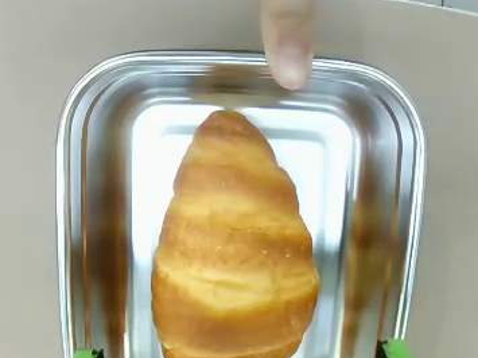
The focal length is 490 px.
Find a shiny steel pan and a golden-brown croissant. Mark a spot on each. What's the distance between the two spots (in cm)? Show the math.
Shiny steel pan: pixel (97, 148), depth ≈ 18.4 cm
Golden-brown croissant: pixel (232, 269), depth ≈ 17.9 cm
Difference in the image plane ≈ 7.0 cm
Depth difference = 18.4 - 17.9 = 0.5 cm
Straight-line distance = √(difference in the image plane² + depth difference²) = √(7.0² + 0.5²) = 7.0 cm
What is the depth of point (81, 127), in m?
0.167
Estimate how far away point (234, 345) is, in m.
0.185
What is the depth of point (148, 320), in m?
0.228
